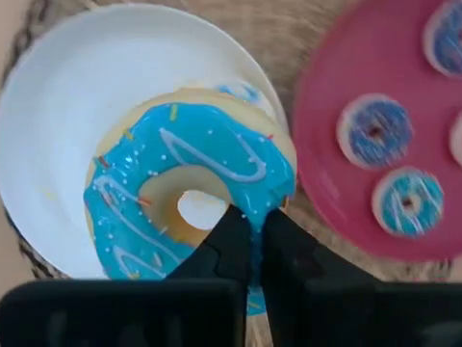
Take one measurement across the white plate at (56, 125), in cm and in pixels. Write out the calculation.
True size ≈ 18.6 cm
Opposite edges: (6, 209), (225, 32)
Apparent size = √((225 − 6)² + (209 − 32)²) = 282 px
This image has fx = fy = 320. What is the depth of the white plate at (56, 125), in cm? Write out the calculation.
Distance from the camera = focal length × true size ÷ apparent size = 320 × 18.6 ÷ 282 = 21.1 cm
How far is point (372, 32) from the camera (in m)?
0.214
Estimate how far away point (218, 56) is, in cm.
20.7
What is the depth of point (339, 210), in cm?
22.4
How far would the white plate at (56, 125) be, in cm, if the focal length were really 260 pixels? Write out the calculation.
Distance from the camera = focal length × true size ÷ apparent size = 260 × 18.6 ÷ 282 = 17.1 cm
